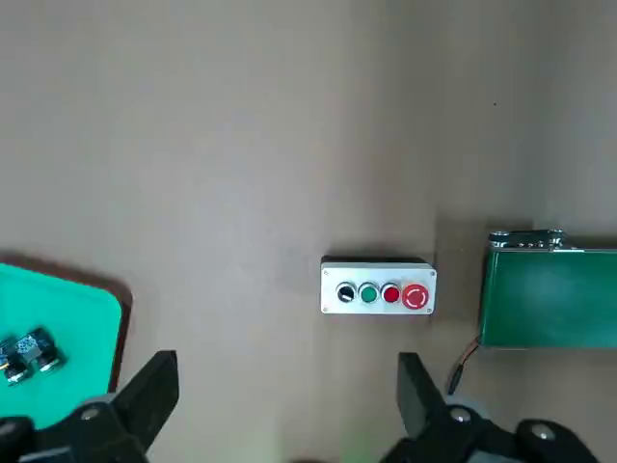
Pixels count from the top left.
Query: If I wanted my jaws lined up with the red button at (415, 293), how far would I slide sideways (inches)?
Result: 6.0 right
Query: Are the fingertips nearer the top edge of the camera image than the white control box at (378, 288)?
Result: no
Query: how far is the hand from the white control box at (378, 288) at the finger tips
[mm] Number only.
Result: 411
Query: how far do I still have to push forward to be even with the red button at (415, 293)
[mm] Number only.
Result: 379
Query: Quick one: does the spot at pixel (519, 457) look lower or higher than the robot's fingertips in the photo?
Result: lower
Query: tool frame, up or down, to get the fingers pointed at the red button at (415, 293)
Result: down
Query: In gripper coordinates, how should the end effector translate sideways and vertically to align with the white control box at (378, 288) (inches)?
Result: 4.0 right and 3.0 down
